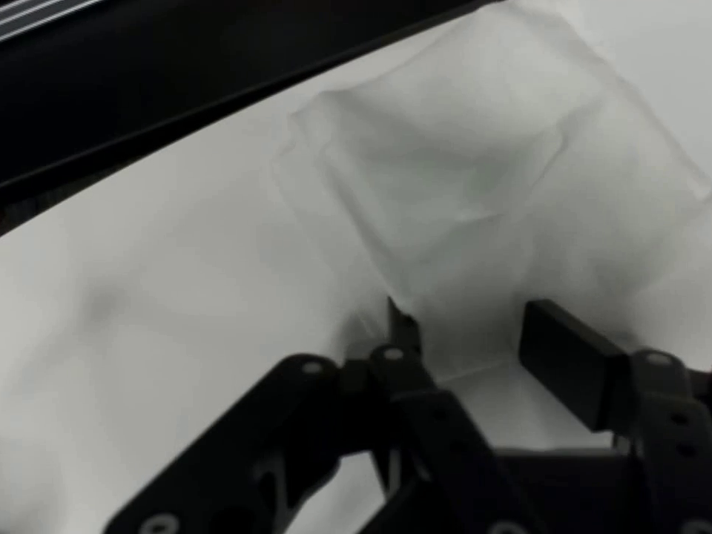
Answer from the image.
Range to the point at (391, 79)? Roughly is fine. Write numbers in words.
Eighteen centimetres.
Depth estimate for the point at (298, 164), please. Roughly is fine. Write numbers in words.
Eighteen centimetres.
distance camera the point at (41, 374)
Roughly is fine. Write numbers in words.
Twenty centimetres.
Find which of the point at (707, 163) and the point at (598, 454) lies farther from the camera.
The point at (707, 163).
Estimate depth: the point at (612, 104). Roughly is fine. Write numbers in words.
Seventeen centimetres.
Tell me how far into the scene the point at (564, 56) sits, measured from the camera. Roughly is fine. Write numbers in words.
Seventeen centimetres.
